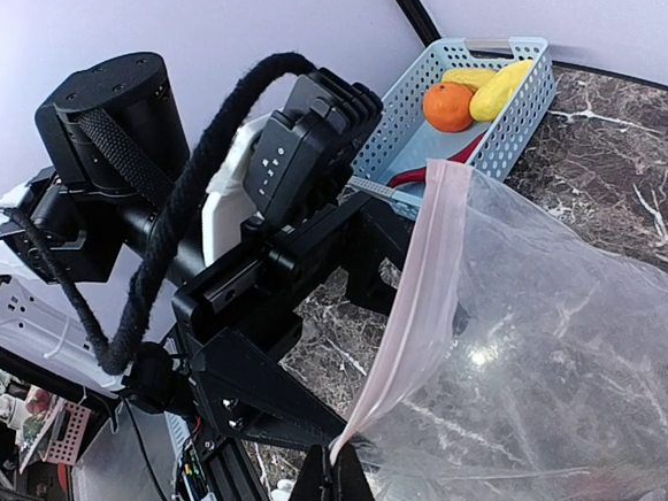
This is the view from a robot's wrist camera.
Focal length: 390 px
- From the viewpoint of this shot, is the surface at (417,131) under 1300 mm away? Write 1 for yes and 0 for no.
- 1
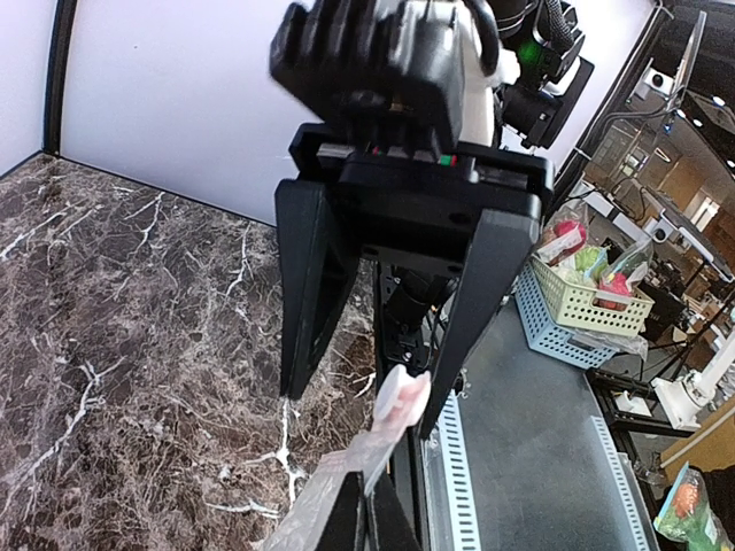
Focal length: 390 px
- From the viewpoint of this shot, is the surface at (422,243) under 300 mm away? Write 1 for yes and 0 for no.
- 1
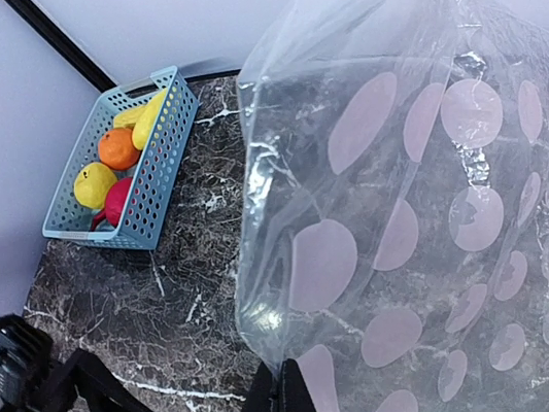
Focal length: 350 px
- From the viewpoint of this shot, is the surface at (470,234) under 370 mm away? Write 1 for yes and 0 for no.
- 1
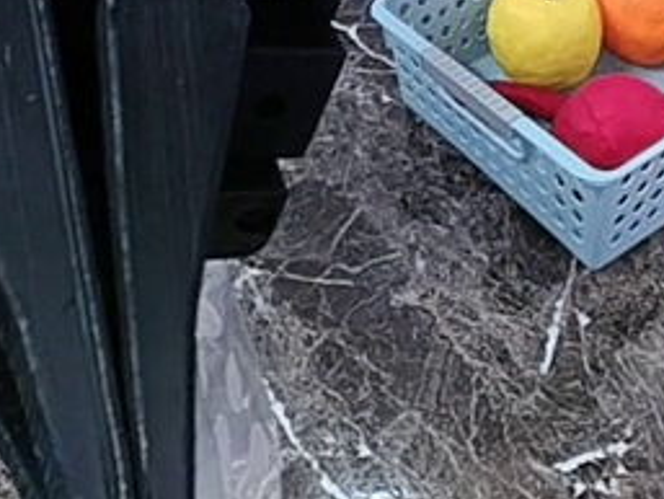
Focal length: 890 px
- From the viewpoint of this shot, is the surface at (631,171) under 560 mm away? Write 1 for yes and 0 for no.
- 1
